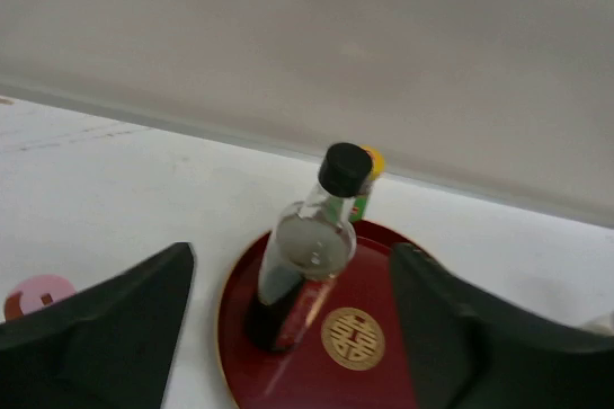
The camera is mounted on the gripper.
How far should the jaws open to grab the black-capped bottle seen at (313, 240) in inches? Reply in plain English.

Somewhere near 2.5 in.

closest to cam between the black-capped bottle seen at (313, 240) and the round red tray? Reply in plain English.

the black-capped bottle

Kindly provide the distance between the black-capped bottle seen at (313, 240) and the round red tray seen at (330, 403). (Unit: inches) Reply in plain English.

Looks like 7.6 in.

